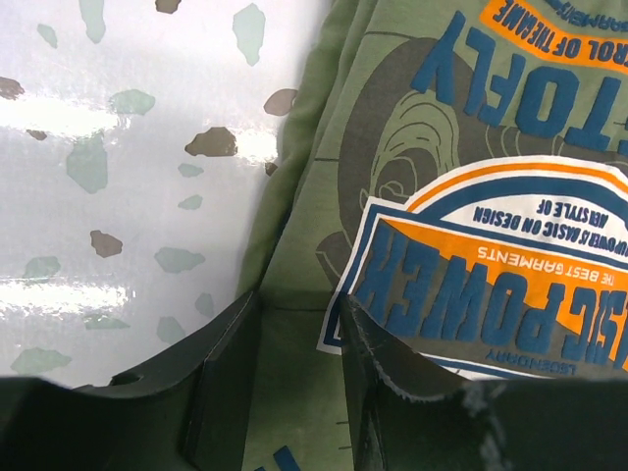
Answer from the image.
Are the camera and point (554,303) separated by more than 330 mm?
No
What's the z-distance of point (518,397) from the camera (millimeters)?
33 mm
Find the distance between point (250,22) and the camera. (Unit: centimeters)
13.5 cm
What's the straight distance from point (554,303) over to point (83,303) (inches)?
7.3 in
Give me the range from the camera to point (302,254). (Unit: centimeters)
14.1 cm
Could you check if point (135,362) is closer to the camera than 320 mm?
Yes
